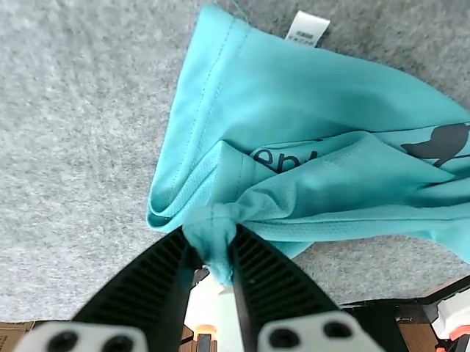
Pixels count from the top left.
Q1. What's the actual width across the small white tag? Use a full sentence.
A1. To grasp the small white tag, the gripper must open about 1.3 cm.

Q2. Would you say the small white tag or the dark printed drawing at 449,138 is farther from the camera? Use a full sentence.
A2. Depth comparison of the small white tag and the dark printed drawing at 449,138: the farther is the dark printed drawing.

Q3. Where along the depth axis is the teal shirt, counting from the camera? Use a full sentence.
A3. The z-distance from the camera to the teal shirt is 17.1 cm.

